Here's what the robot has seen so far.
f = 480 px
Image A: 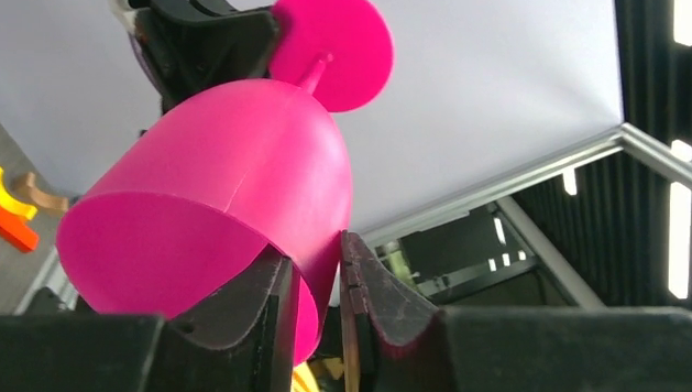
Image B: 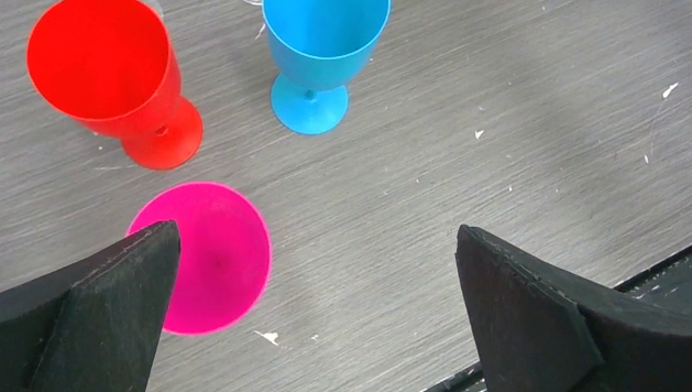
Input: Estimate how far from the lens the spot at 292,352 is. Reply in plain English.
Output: Seen from the camera, the spot at 292,352 lies at a depth of 41.7 centimeters.
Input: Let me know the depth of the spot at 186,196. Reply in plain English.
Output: Looking through the camera, the spot at 186,196 is about 28.0 centimeters away.
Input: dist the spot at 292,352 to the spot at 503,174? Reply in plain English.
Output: Measured in 3D, the distance from the spot at 292,352 to the spot at 503,174 is 26.5 centimeters.
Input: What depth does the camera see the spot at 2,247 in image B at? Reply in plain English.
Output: The spot at 2,247 in image B has a depth from the camera of 39.3 centimeters.
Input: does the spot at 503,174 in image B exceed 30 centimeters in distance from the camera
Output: yes
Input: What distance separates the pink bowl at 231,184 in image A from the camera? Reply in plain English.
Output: The depth of the pink bowl at 231,184 in image A is 12.2 centimeters.
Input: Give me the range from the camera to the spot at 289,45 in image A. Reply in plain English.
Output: The image puts the spot at 289,45 in image A at a depth of 25.7 centimeters.
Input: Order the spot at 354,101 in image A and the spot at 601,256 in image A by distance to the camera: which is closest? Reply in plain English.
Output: In the depth comparison of the spot at 354,101 in image A and the spot at 601,256 in image A, the closer one is the spot at 354,101 in image A.
